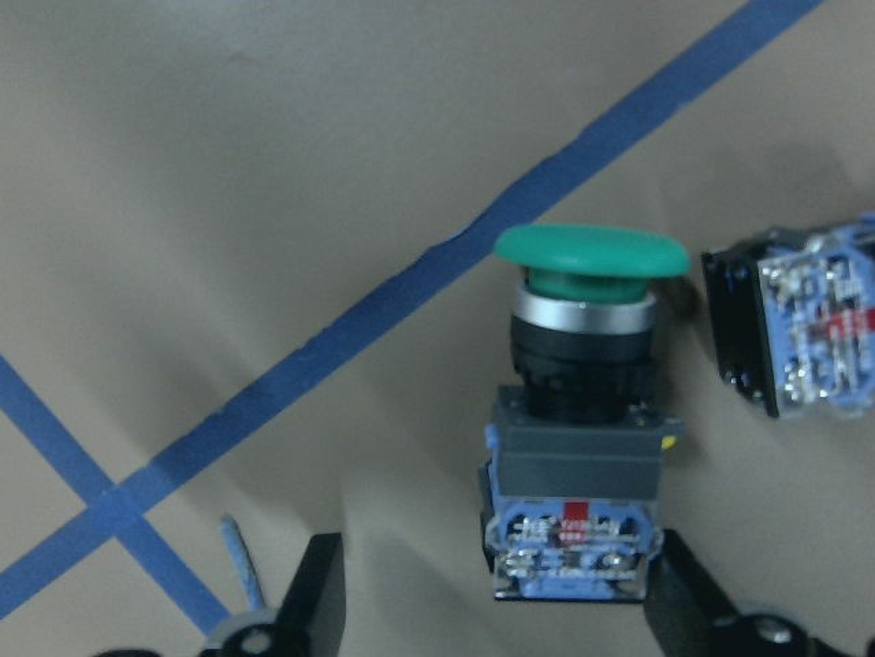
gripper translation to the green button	Right by 0.5 in, up by 2.9 in, back by 1.4 in.
